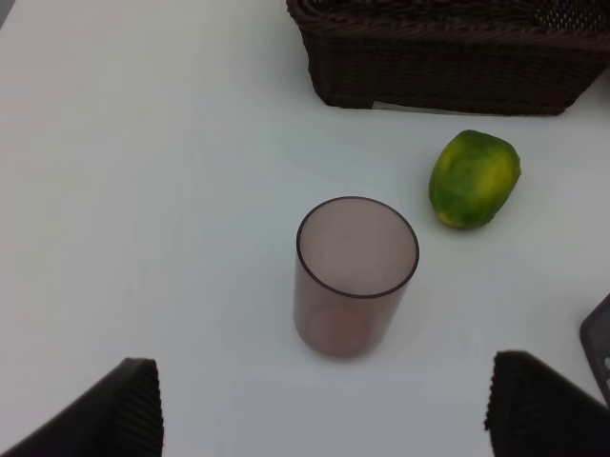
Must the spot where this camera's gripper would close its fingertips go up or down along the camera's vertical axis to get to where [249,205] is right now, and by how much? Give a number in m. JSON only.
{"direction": "up", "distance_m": 0.052}

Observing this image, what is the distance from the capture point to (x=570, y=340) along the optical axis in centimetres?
41.6

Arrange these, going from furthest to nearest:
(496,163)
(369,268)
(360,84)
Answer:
1. (360,84)
2. (496,163)
3. (369,268)

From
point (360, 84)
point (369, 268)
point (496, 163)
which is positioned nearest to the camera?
point (369, 268)

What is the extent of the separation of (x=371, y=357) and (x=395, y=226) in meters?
0.10

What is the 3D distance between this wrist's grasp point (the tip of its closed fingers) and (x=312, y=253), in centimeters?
22.8

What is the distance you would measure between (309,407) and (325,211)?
0.13 meters

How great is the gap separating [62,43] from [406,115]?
33.5 centimetres

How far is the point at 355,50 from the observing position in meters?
0.47

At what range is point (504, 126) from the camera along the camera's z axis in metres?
0.54

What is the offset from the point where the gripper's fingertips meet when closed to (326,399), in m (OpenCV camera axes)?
(0.007, 0.078, 0.253)

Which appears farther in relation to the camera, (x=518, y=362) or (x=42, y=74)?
(x=42, y=74)

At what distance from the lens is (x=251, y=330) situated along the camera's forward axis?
15.78 inches

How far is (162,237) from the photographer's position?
440 mm

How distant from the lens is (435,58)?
479mm

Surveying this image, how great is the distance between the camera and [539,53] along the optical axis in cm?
47.1

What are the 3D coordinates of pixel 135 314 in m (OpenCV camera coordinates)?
(-0.120, 0.057, 0.401)

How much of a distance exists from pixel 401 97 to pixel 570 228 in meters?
0.18

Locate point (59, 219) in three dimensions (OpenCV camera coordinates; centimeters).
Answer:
(-19.0, -1.0, 44.2)

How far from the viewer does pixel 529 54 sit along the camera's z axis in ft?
1.55

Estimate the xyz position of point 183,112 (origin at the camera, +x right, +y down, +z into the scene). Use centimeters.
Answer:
(-11.3, -10.7, 51.8)

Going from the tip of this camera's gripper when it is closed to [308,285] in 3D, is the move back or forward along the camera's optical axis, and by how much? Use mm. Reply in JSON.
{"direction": "forward", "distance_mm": 198}

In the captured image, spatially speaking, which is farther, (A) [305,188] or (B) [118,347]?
(A) [305,188]

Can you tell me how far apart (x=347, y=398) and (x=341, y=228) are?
112 millimetres

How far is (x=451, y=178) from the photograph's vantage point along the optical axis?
17.15 inches

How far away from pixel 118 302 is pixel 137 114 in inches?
7.38

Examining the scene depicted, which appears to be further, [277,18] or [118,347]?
[277,18]
